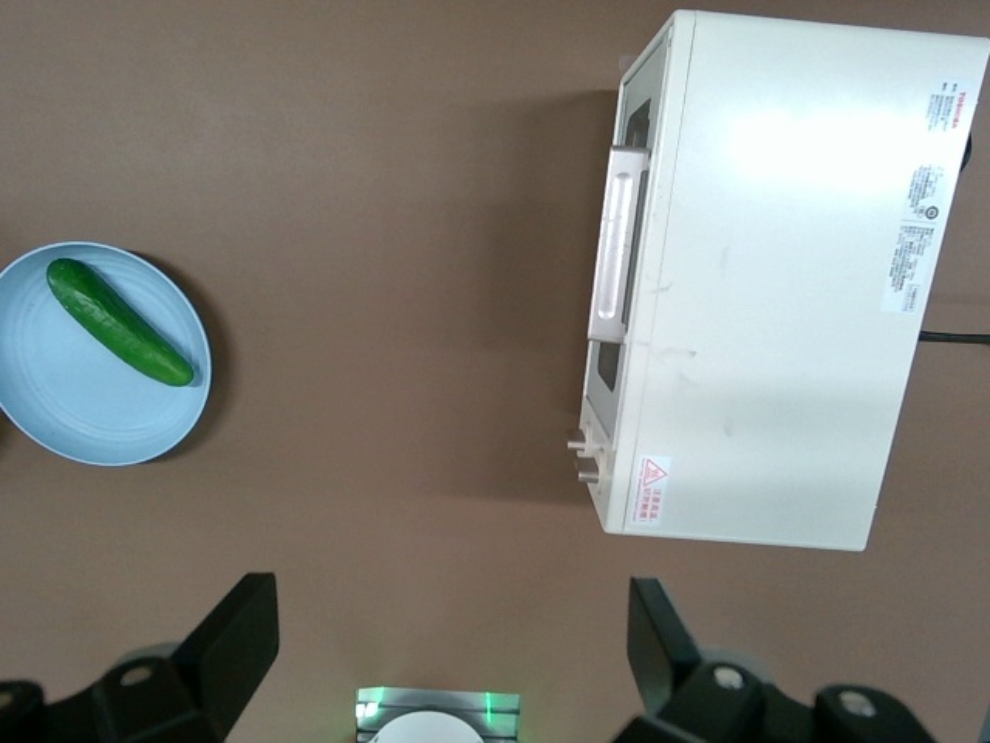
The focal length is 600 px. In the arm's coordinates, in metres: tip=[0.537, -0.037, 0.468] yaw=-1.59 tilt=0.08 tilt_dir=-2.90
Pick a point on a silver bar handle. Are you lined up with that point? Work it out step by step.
Silver bar handle: at (619, 246)
Going straight down, the gripper lands at: (484, 331)
Offset right in the image ≈ 0.097 m
Offset up in the image ≈ 0.082 m
Image right, in the arm's axes = (cos(yaw), sin(yaw)) = (cos(-1.59), sin(-1.59)) = (-0.019, -1.000)
Image up, in the arm's axes = (-sin(yaw), cos(yaw)) = (1.000, -0.019)
Move = offset right × image right + offset up × image up = 0.097 × (-0.019, -1.000) + 0.082 × (1.000, -0.019) = (0.080, -0.099) m
New position = tip + move = (0.537, -0.037) + (0.080, -0.099) = (0.617, -0.136) m
Distance to move = √(0.080² + (-0.099)²) = 0.127 m
Lined up (within 0.02 m)? 0.127 ≥ 0.02, so no
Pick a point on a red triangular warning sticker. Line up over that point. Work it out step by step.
Red triangular warning sticker: at (653, 472)
Going straight down, the gripper lands at: (484, 331)
Offset right in the image ≈ 0.123 m
Offset up in the image ≈ -0.079 m
Image right, in the arm's axes = (cos(yaw), sin(yaw)) = (cos(-1.59), sin(-1.59)) = (-0.019, -1.000)
Image up, in the arm's axes = (-sin(yaw), cos(yaw)) = (1.000, -0.019)
Move = offset right × image right + offset up × image up = 0.123 × (-0.019, -1.000) + (-0.079) × (1.000, -0.019) = (-0.081, -0.121) m
New position = tip + move = (0.537, -0.037) + (-0.081, -0.121) = (0.456, -0.158) m
Distance to move = √((-0.081)² + (-0.121)²) = 0.146 m
Lined up before moving (within 0.02 m)? 0.146 ≥ 0.02, so no
